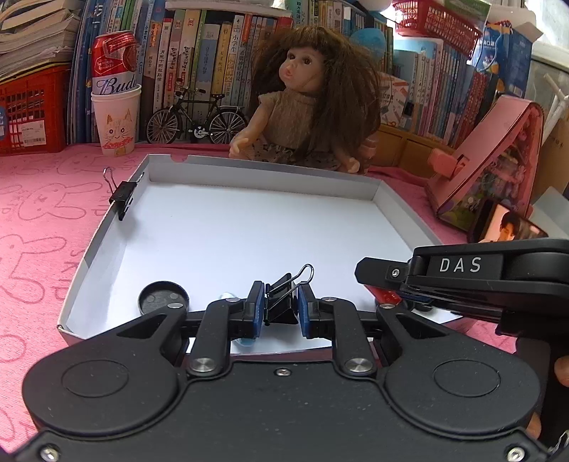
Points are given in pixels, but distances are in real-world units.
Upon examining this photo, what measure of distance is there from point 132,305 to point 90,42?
405mm

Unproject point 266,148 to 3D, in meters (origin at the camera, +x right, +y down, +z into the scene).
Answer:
(-0.024, -0.109, 0.370)

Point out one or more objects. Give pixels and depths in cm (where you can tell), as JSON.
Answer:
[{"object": "model bicycle", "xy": [197, 119], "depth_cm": 39.7}, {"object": "long-haired doll", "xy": [306, 103], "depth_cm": 33.1}, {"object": "black binder clip", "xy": [283, 302], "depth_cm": 14.7}, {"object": "pink stand", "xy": [494, 160], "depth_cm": 29.0}, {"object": "shallow white box lid", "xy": [261, 178], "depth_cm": 30.7}, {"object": "red crate", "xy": [25, 114]}]

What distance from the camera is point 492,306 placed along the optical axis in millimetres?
77

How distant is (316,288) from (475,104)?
640mm

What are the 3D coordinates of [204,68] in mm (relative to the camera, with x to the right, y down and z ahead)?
(-132, -260, 375)

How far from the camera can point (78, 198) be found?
0.740 feet

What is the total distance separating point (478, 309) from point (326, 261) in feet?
0.496

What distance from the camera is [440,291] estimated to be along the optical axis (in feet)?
0.321

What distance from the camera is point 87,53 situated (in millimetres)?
263

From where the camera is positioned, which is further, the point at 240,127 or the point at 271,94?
the point at 240,127

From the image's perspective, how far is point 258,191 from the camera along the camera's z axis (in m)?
0.306

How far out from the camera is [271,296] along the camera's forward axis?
0.149m

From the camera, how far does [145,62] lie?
329 mm

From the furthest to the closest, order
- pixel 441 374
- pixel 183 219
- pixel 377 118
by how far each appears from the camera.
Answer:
pixel 377 118
pixel 183 219
pixel 441 374

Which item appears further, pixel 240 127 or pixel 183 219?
pixel 240 127

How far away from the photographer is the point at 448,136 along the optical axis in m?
0.537

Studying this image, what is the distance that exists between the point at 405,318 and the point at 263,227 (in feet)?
0.589
